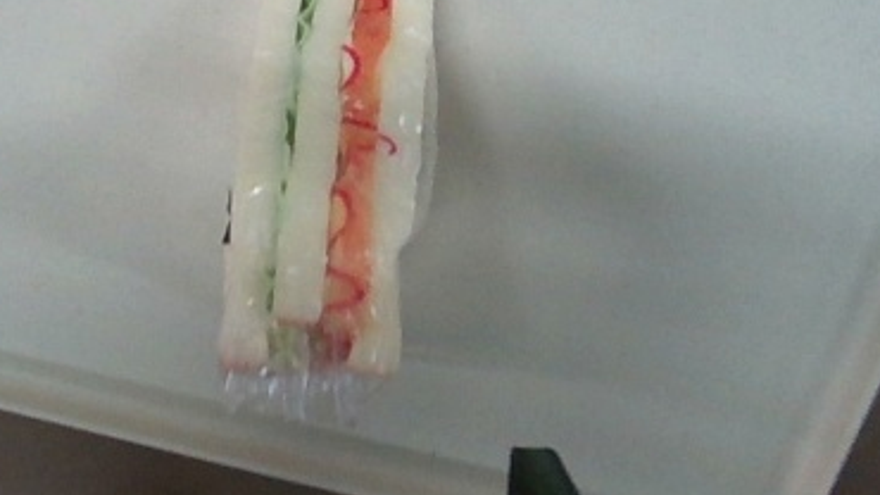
- Determine the lateral and vertical displacement of the end effector required to align it with the sandwich near (331, 153) in the end effector's frame.
- Go 1.7 cm right and 4.2 cm up.
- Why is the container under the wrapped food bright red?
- It isn't red; the container is a pale whitish-grey.
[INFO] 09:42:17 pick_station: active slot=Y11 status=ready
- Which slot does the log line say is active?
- Slot Y11
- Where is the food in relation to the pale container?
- Inside it, on its bottom
- If the gripper moves 4 cm in the direction it points, is it still short of the sandwich near (331, 153), or not? (Y/N)
- Y.
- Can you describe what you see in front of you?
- A sandwich in clear plastic wrap lies in a pale, shallow container, with green and orange-red fillings showing between white slices of bread. Red squiggly printing is visible on the wrap. A dark tip pokes in at the bottom edge, and a brownish surface shows beyond the container's rim.
